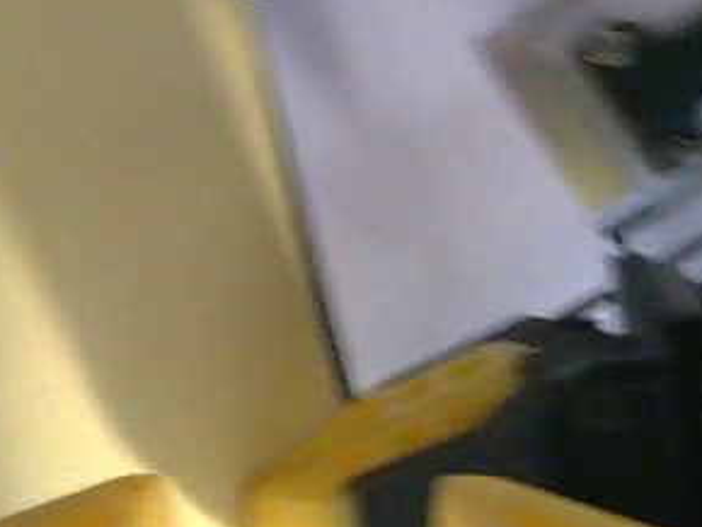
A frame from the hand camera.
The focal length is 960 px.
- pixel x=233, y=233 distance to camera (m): 0.198
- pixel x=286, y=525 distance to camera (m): 0.187
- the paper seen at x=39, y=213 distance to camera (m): 0.174
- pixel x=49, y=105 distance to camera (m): 0.174
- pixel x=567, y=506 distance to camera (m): 0.086
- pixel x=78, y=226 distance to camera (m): 0.178
